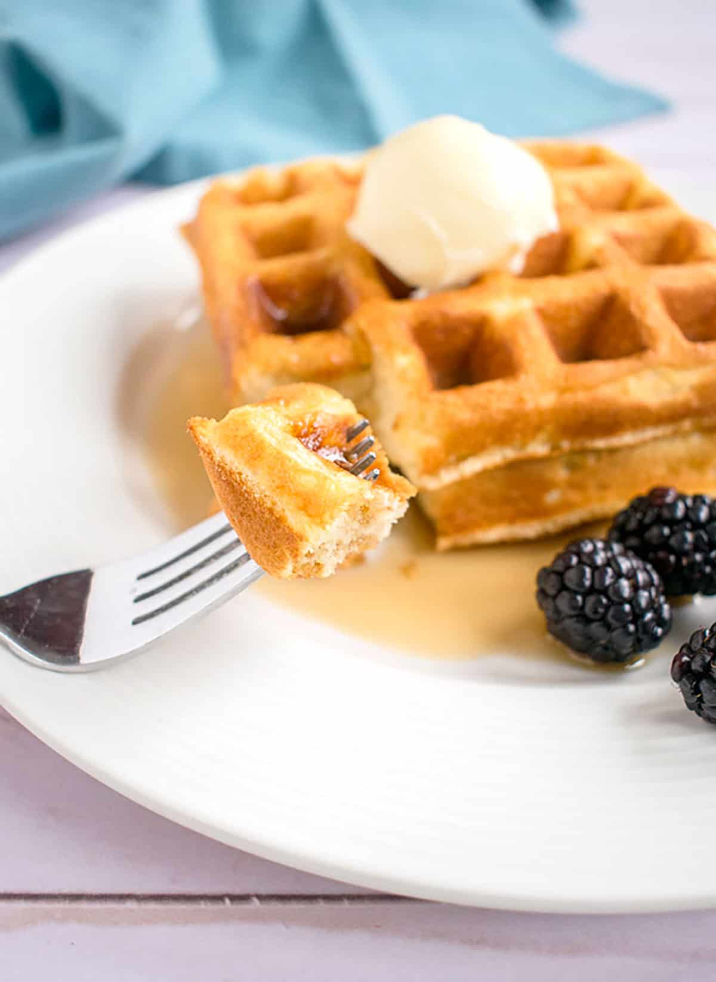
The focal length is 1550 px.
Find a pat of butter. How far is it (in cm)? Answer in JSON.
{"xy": [451, 202], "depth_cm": 29.7}
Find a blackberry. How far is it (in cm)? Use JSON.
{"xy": [603, 601], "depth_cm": 26.1}
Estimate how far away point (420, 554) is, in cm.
29.7
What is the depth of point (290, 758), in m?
0.240
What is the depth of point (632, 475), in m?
0.299
